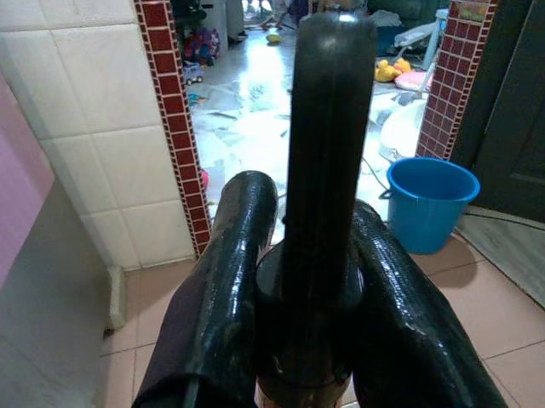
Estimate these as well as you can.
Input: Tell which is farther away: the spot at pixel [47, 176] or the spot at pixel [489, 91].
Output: spot at pixel [489, 91]
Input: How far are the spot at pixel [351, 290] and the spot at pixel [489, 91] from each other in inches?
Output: 50
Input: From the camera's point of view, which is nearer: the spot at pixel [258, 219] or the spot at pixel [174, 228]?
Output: spot at pixel [258, 219]
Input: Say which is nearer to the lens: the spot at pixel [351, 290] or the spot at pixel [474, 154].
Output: spot at pixel [351, 290]
